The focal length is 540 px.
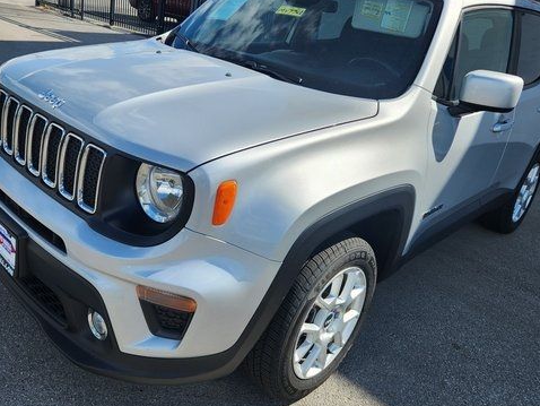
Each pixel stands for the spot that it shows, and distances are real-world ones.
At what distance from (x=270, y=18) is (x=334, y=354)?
1.86m

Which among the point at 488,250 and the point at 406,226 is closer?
the point at 406,226

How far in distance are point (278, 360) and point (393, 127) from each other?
3.63 ft

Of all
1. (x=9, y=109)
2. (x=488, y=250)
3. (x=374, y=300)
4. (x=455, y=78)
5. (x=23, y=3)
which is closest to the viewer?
(x=9, y=109)

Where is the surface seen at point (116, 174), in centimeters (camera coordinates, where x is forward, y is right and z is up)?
(188, -53, 10)

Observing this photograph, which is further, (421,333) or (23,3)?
(23,3)

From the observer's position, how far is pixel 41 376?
2426 mm

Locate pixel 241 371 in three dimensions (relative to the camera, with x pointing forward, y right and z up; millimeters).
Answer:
(2556, -135, -776)

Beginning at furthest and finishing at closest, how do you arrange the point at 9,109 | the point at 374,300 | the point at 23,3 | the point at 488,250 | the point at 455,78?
1. the point at 23,3
2. the point at 488,250
3. the point at 374,300
4. the point at 455,78
5. the point at 9,109

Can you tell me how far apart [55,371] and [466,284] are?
107 inches

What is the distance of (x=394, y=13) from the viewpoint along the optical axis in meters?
2.87

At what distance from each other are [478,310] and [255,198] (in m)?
2.29

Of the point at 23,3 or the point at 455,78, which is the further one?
the point at 23,3

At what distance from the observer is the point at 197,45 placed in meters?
3.10

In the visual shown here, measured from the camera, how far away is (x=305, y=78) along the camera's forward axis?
8.68 ft

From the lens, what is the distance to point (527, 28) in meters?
3.70

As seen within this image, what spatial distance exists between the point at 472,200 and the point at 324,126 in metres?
1.74

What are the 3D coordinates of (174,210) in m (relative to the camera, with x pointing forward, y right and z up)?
(1.85, -0.33, -0.03)

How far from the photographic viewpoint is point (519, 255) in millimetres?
4453

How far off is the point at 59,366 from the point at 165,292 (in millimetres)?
1024

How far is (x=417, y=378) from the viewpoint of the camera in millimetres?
2831

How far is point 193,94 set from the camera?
2220mm

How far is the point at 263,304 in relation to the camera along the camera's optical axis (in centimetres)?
201
